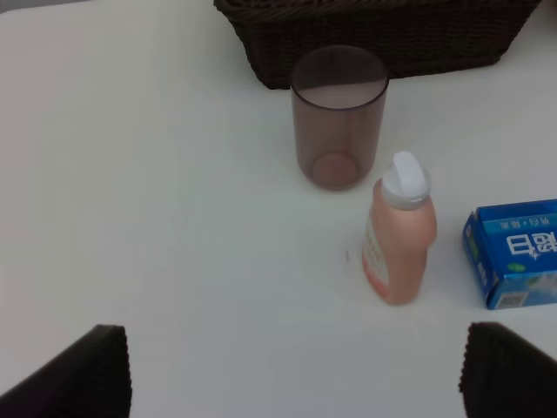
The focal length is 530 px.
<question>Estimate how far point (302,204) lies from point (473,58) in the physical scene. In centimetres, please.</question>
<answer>23.3 centimetres</answer>
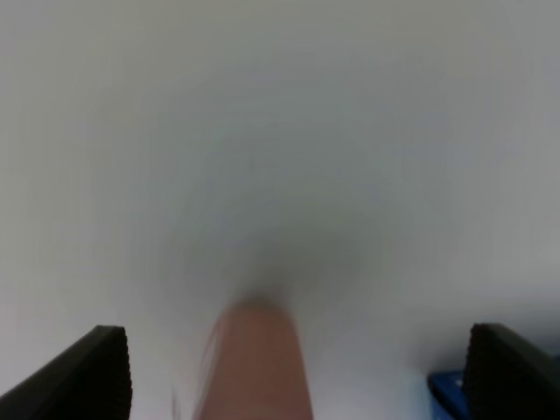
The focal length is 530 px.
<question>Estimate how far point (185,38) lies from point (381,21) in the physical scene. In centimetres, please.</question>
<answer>6.9 centimetres</answer>
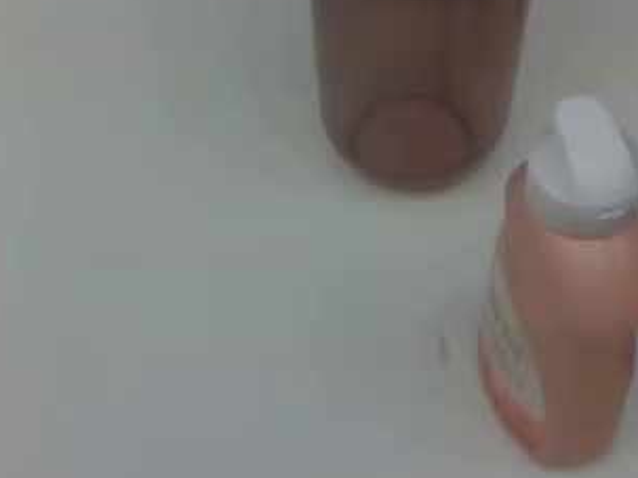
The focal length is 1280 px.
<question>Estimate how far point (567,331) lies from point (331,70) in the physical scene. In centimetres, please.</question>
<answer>10.2 centimetres</answer>
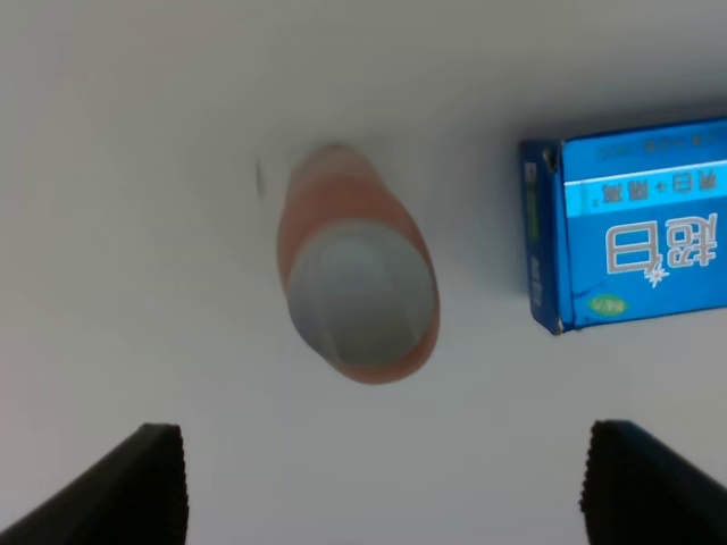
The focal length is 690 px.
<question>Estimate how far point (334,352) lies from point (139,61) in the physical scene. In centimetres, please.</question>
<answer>13.9 centimetres</answer>
